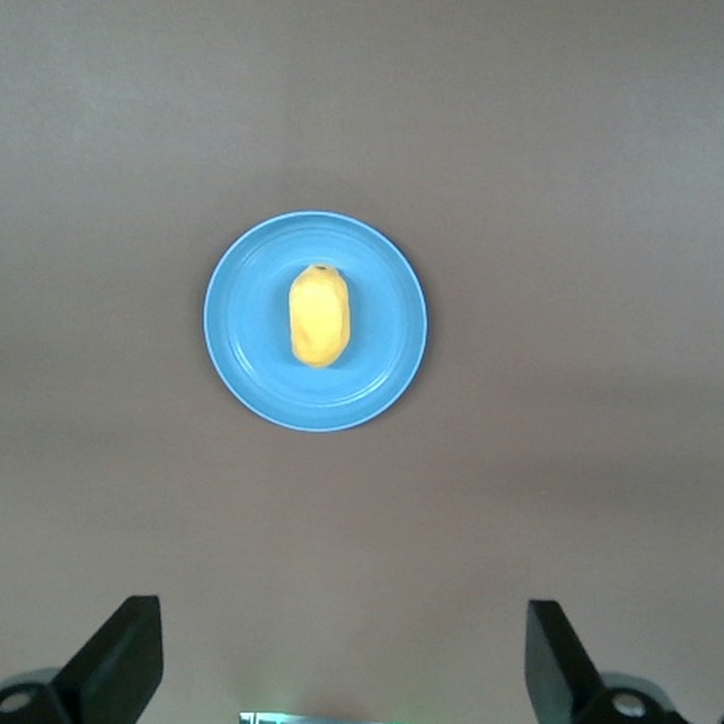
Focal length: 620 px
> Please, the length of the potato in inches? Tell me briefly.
Probably 3.4 inches.
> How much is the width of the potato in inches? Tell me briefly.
The potato: about 1.9 inches.
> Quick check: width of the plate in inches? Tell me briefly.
Just about 7.8 inches.
